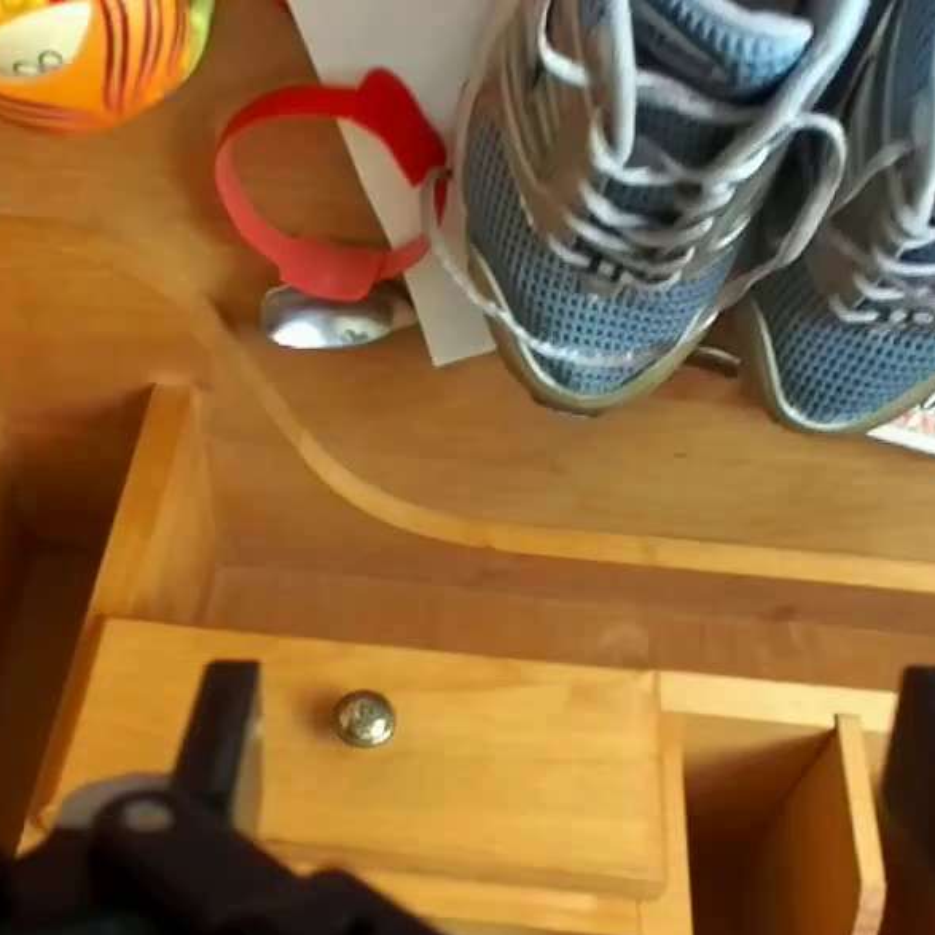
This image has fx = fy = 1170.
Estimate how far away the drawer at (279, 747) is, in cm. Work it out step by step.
True size ≈ 20.4 cm
Edge pixels: (72, 726), (658, 786)
Size in the image = sqrt((658 - 72)^2 + (786 - 726)^2) = 589 px
Distance from the camera = focal length * true size / size in the image = 1170 * 20.4 / 589 = 40.5 cm
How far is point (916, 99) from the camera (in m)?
0.291
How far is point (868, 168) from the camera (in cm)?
30.7
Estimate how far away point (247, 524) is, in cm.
61.6
